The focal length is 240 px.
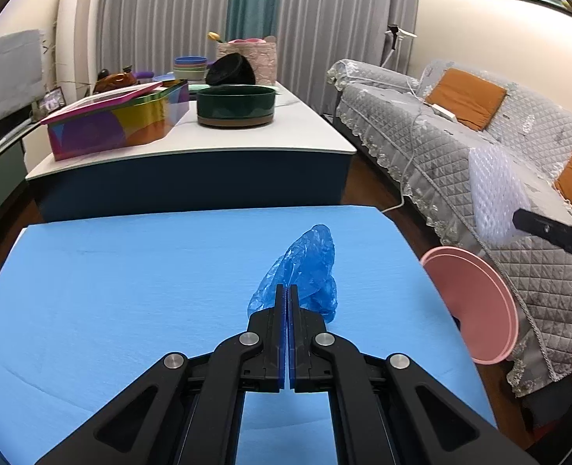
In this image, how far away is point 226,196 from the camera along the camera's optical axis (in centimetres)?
34.4

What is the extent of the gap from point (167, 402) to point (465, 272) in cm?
53.5

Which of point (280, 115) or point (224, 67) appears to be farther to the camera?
point (224, 67)

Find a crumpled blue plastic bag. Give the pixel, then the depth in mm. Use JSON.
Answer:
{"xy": [307, 272], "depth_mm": 131}

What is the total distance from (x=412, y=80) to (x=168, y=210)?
196.9 centimetres

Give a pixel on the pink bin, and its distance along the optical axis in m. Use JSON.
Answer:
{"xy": [479, 309], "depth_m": 0.370}

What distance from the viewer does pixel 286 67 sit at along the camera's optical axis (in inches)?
67.03

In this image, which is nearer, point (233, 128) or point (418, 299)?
point (418, 299)

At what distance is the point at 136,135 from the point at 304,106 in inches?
16.49

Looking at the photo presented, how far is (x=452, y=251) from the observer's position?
1.281ft

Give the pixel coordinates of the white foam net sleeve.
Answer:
(496, 195)

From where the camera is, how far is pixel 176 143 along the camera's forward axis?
30.0cm

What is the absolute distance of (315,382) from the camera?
66mm

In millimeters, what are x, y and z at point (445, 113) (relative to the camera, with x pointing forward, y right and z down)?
(953, 845, -628)

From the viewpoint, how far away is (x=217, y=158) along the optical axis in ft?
0.993

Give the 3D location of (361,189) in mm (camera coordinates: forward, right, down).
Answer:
(1086, 359, -202)

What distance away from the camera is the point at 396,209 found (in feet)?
3.202

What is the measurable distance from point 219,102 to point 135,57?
1992 mm

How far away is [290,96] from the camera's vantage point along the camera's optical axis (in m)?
0.644

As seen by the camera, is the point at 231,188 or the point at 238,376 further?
the point at 231,188

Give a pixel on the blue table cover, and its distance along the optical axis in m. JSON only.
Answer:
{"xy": [131, 274], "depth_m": 0.247}
